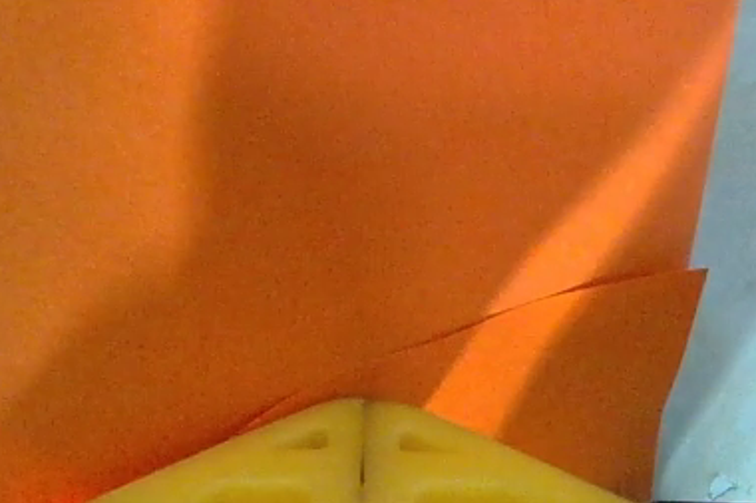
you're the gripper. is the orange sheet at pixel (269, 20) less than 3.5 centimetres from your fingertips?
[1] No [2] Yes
1
